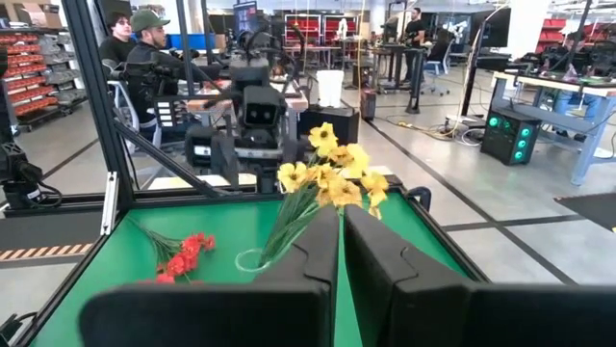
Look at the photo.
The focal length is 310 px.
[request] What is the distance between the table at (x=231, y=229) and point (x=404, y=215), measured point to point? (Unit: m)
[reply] 0.41
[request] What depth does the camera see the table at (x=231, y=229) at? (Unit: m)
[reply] 0.71
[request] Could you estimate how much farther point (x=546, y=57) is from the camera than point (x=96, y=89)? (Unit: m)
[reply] 2.59
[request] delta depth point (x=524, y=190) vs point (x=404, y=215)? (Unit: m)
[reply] 1.88
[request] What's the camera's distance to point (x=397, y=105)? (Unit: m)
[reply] 5.23
